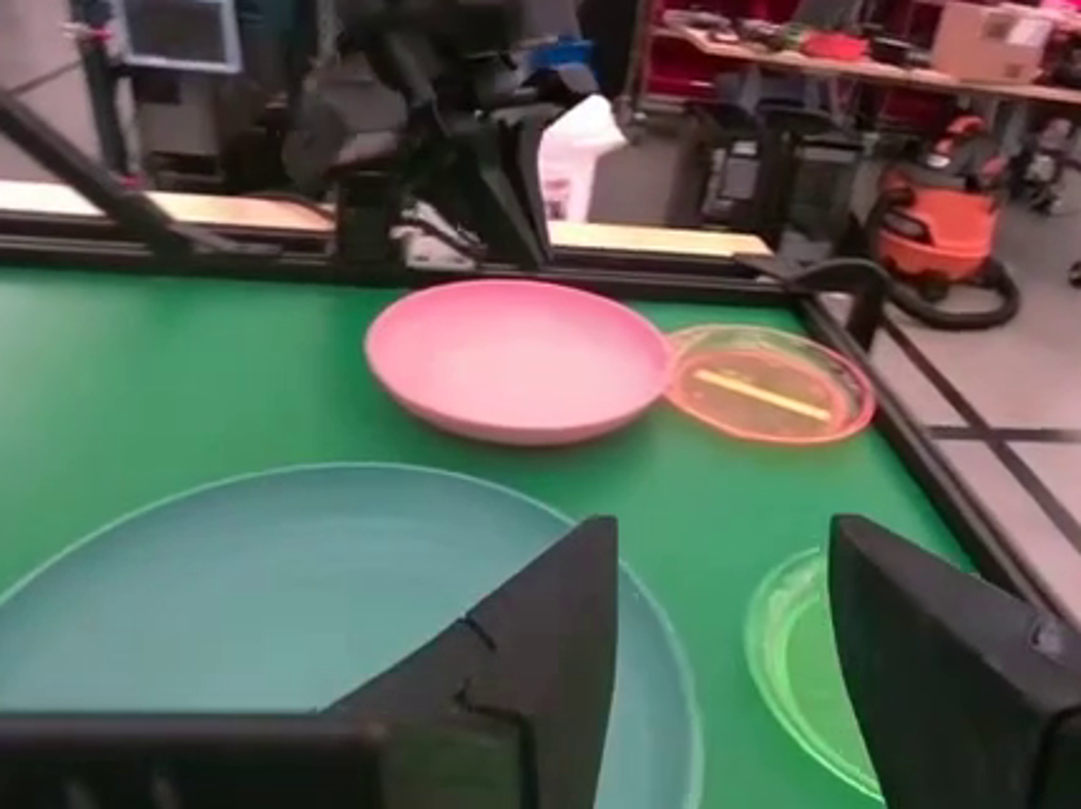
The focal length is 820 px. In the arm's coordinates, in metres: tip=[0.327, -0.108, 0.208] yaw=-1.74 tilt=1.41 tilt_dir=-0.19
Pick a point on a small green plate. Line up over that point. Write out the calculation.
Small green plate: at (793, 651)
Going straight down, the gripper lands: below the picture
Gap right in the picture: about 0.089 m
Gap up in the picture: about 0.189 m
Picture right, in the arm's axes = (cos(yaw), sin(yaw)) = (cos(-1.74), sin(-1.74)) = (-0.168, -0.986)
Picture up, in the arm's axes = (-sin(yaw), cos(yaw)) = (0.986, -0.168)
Move = gap right * picture right + gap up * picture up = 0.089 * (-0.168, -0.986) + 0.189 * (0.986, -0.168) = (0.171, -0.120) m
New position = tip + move = (0.327, -0.108) + (0.171, -0.120) = (0.498, -0.228) m
Length of the move = sqrt(0.171^2 + (-0.120)^2) = 0.209 m
Already lined up (within 0.02 m)? 0.209 >= 0.02, so no
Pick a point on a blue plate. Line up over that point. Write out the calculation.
Blue plate: at (250, 594)
Going straight down, the gripper lands: below the picture
Gap right in the picture: about -0.154 m
Gap up in the picture: about 0.178 m
Picture right, in the arm's axes = (cos(yaw), sin(yaw)) = (cos(-1.74), sin(-1.74)) = (-0.168, -0.986)
Picture up, in the arm's axes = (-sin(yaw), cos(yaw)) = (0.986, -0.168)
Move = gap right * picture right + gap up * picture up = -0.154 * (-0.168, -0.986) + 0.178 * (0.986, -0.168) = (0.201, 0.122) m
New position = tip + move = (0.327, -0.108) + (0.201, 0.122) = (0.528, 0.014) m
Length of the move = sqrt(0.201^2 + 0.122^2) = 0.235 m
Already lined up (within 0.02 m)? 0.235 >= 0.02, so no
